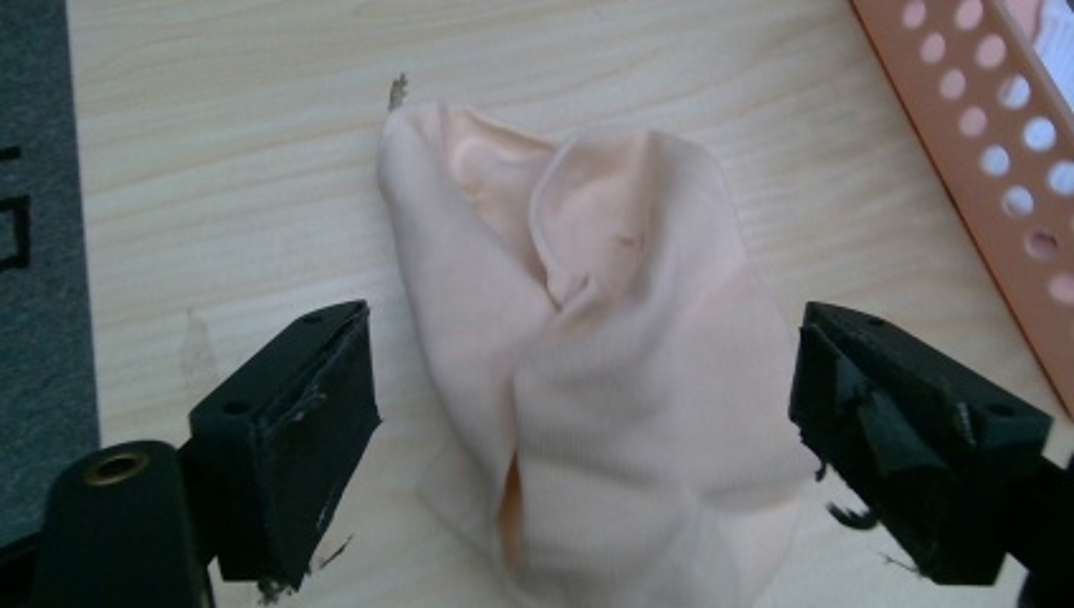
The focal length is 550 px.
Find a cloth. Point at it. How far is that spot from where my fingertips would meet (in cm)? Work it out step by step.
Where the fingertips would meet: pixel (583, 340), depth: about 11.4 cm
Cloth: pixel (621, 475), depth: about 15.1 cm
Forward = object depth - fingertip depth = 15.1 - 11.4 = 3.7 cm
Right of the fingertips: about 1.4 cm
Down from the fingertips: about 3.9 cm
Total distance = sqrt(forward^2 + right^2 + down^2) = sqrt(3.7^2 + 1.4^2 + 3.9^2) = 5.6 cm
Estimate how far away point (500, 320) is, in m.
0.17
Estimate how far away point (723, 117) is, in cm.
20.4
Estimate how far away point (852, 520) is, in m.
0.17
